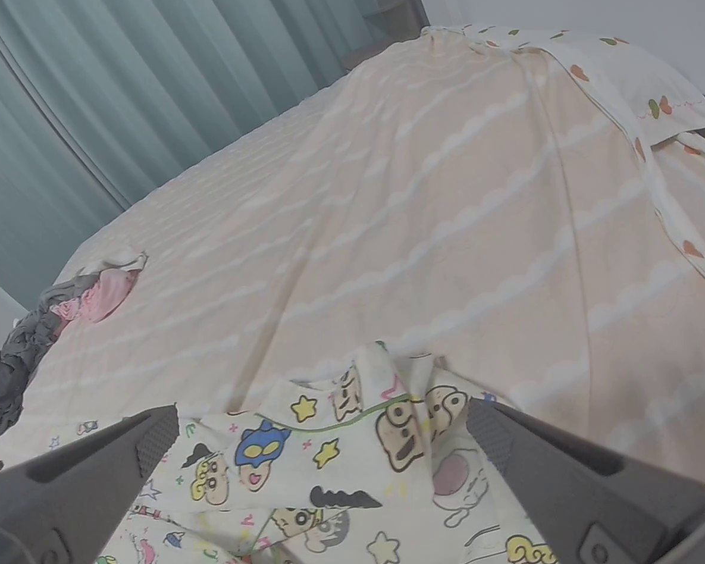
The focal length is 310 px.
Is the separation between the spot at pixel (44, 296) and the camera under 30 cm?
No.
What's the range from the camera to the spot at pixel (144, 32)?
89.0 cm.
how far past the spot at pixel (410, 403) is the spot at pixel (213, 164), depth-wise
79.5 cm.
